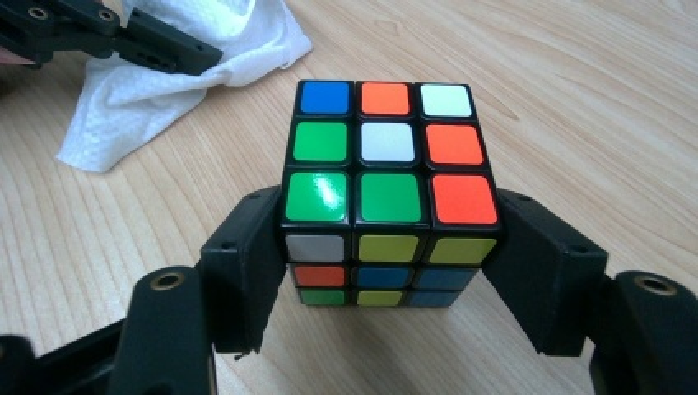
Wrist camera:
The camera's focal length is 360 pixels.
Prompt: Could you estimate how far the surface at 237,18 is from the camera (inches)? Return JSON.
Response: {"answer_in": 6.9}

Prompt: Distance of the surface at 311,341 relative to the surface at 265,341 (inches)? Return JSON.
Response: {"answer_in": 0.6}

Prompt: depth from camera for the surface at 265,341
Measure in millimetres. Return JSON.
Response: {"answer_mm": 125}

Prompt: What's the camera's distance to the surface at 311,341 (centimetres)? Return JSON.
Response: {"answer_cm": 12.5}

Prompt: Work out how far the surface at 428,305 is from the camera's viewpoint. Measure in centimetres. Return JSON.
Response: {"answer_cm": 12.8}

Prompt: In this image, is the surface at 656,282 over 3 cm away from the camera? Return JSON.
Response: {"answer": true}

